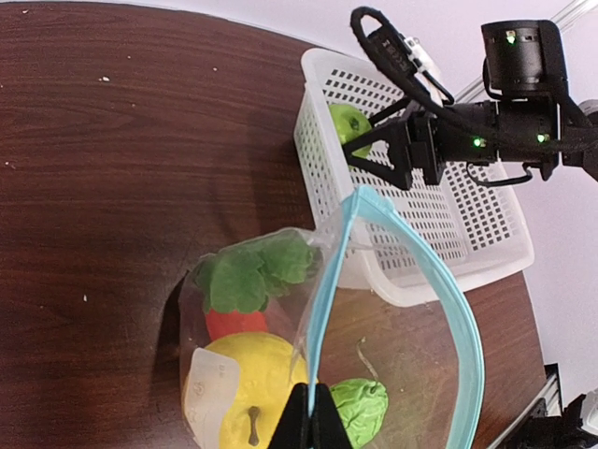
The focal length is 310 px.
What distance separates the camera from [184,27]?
1.171ft

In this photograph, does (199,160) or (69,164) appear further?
(199,160)

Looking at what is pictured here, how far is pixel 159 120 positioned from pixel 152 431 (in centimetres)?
28.9

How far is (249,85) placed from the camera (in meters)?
0.369

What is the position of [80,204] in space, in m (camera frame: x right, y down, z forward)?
(-0.194, -0.025, 0.221)

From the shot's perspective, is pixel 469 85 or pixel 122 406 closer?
pixel 122 406

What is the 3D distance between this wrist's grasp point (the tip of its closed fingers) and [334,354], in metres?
0.218

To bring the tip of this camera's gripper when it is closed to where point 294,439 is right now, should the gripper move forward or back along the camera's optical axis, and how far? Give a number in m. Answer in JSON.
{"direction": "back", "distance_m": 0.031}

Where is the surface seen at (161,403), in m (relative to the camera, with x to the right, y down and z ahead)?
(-0.112, 0.129, 0.199)

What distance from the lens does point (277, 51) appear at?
0.426 m

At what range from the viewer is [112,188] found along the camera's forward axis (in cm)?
24.1

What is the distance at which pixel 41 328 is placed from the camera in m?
0.172

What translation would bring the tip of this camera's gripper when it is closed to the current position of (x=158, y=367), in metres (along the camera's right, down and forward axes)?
(-0.116, 0.050, 0.117)

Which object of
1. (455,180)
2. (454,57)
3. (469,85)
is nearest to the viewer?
(455,180)

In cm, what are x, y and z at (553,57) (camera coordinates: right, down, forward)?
(19.0, -13.6, 16.5)

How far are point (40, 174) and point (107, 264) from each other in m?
0.110

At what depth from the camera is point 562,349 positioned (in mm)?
515

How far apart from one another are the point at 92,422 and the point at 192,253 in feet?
0.539

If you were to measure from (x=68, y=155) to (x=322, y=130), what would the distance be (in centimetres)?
23.3

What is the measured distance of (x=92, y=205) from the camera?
0.227 metres

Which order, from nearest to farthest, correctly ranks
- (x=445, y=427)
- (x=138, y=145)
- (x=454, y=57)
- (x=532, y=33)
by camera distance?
(x=532, y=33) → (x=138, y=145) → (x=445, y=427) → (x=454, y=57)

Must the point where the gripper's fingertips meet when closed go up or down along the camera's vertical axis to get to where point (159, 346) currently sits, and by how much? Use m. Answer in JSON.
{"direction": "down", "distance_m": 0.034}

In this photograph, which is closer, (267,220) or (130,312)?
(130,312)

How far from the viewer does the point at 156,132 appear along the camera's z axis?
0.282 metres

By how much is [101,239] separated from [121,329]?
0.076 m

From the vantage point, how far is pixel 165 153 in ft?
0.916

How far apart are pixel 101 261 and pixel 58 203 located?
6.8cm
